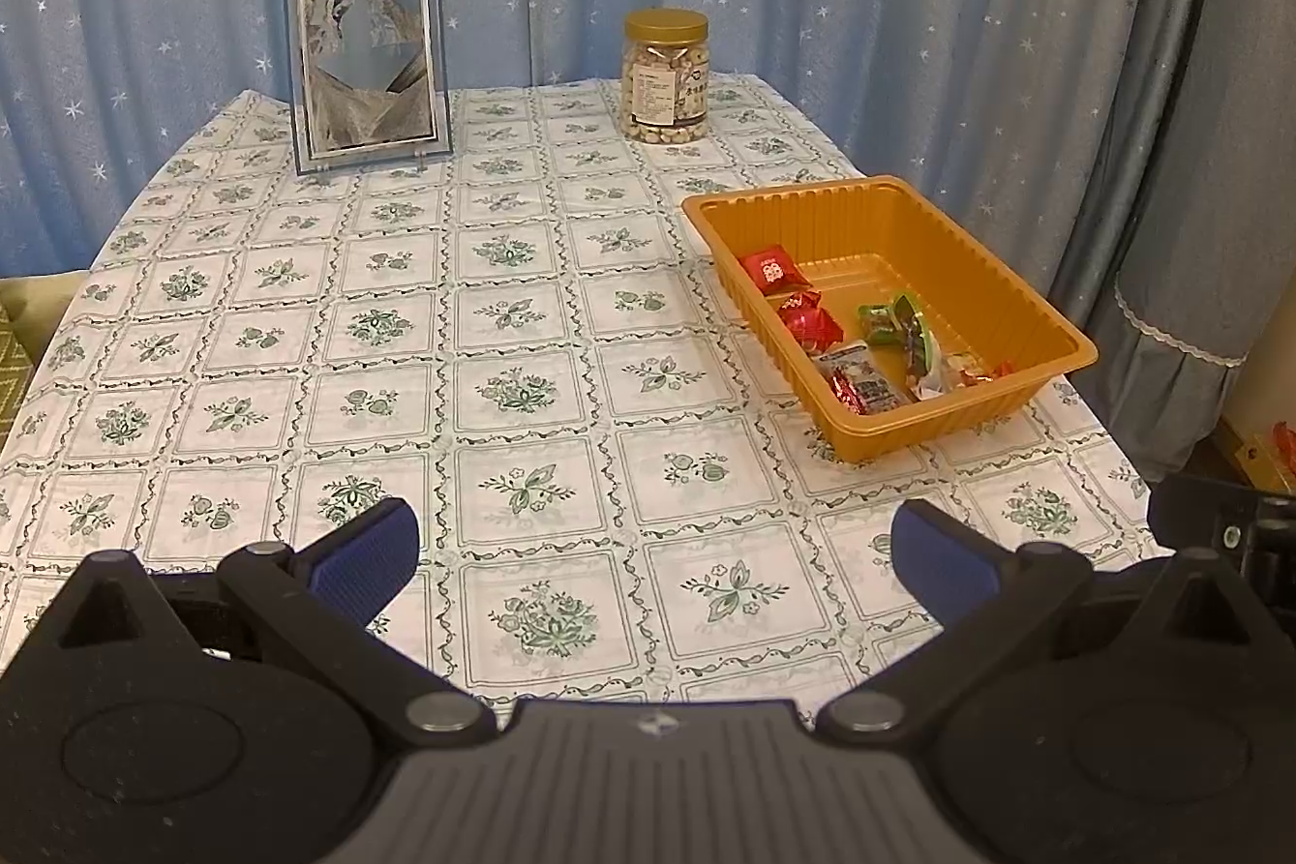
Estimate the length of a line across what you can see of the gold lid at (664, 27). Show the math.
Physical size ~ 9.1 cm
Edge pixels: (624, 27), (708, 27)
Apparent size = 708 - 624 = 84 px
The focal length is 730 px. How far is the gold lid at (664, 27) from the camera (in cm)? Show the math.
Depth = focal length * physical size / apparent size = 730 * 9.1 / 84 = 79.1 cm
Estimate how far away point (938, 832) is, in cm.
4.3
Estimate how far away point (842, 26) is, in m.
1.101
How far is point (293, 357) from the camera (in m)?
0.495
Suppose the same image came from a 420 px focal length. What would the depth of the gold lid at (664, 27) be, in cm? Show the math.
Depth = focal length * physical size / apparent size = 420 * 9.1 / 84 = 45.5 cm
